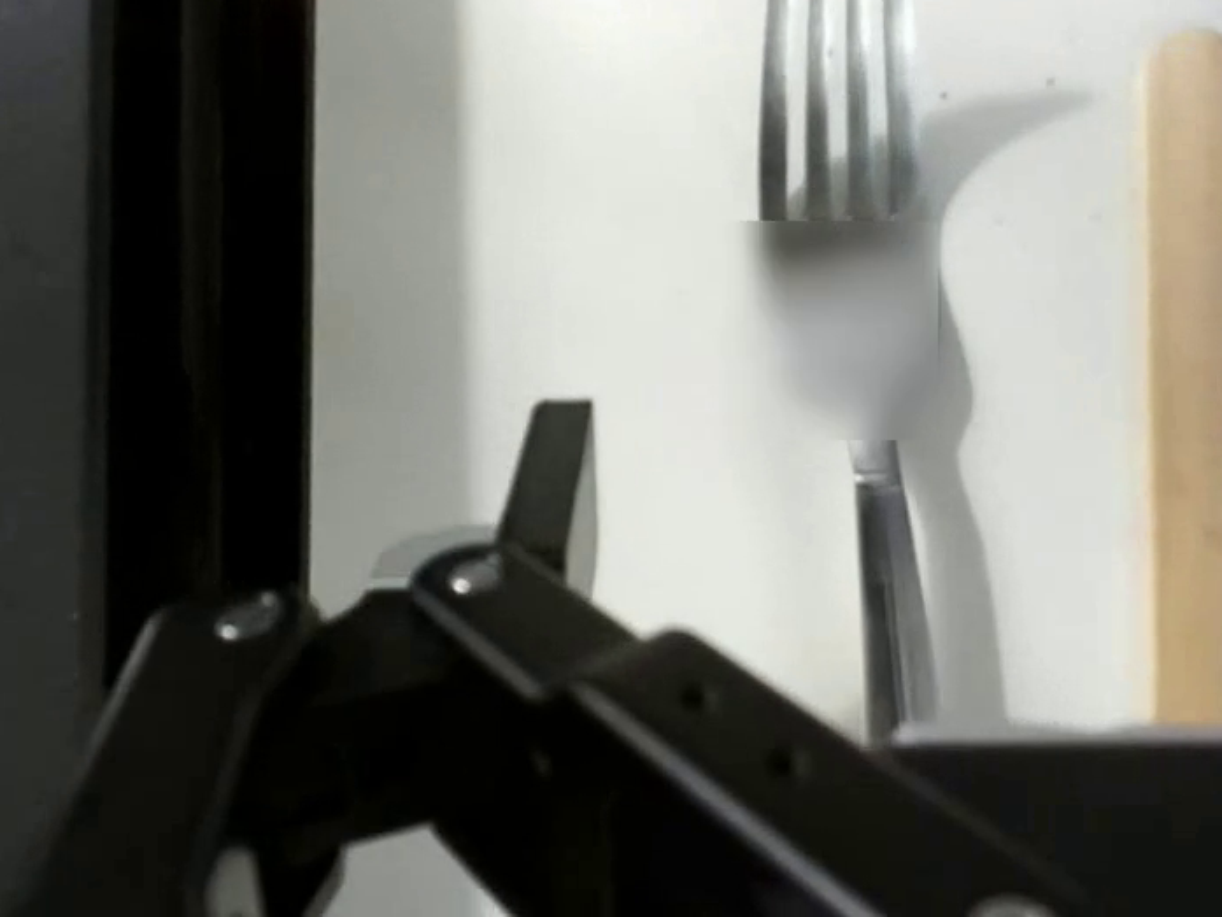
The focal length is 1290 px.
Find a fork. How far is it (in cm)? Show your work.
Location: (851, 262)
Edges: (778, 319), (937, 301)
Size in the image = √((937 − 778)² + (319 − 301)²) = 160 px
True size ≈ 2.5 cm
Depth = focal length × true size / size in the image = 1290 × 2.5 / 160 = 20.2 cm
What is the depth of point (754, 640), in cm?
19.2
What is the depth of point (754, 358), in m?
0.194
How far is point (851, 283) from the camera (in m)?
0.196
